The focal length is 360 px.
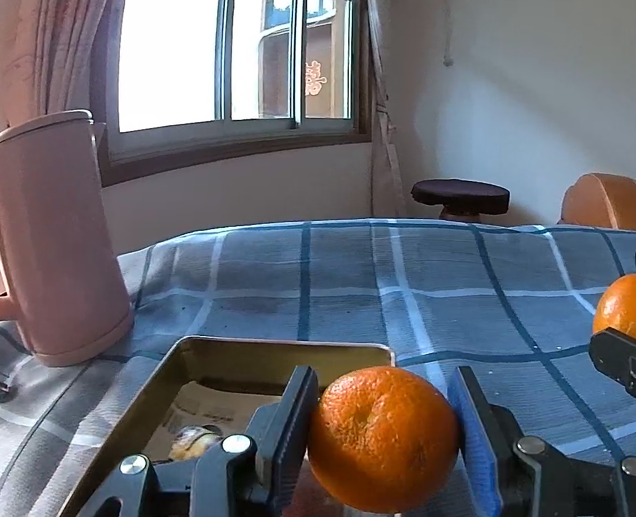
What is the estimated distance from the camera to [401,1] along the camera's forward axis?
7.157 ft

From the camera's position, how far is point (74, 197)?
0.279 m

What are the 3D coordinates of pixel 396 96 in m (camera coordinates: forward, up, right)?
(2.459, 1.221, 0.544)

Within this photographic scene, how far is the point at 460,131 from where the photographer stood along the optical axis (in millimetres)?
2323

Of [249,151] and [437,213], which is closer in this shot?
[249,151]

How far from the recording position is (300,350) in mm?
224

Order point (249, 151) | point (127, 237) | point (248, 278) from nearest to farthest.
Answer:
point (248, 278)
point (127, 237)
point (249, 151)

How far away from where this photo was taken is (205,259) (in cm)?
40.5

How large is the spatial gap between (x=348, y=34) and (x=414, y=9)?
0.625 metres

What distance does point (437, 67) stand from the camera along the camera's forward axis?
2.245m

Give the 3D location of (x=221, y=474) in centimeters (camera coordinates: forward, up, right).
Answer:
(6.5, -4.5, -2.3)

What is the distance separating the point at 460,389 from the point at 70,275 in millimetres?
335

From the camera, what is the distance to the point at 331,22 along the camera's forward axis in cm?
198.0

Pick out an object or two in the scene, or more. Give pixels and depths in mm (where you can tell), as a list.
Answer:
- gold metal tin (283, 350): 227 mm
- pink kettle (36, 241)

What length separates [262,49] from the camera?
1.557 meters

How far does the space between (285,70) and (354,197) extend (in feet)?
3.152

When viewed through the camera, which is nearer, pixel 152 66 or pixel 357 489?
pixel 357 489

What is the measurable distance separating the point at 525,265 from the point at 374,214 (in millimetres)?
2226
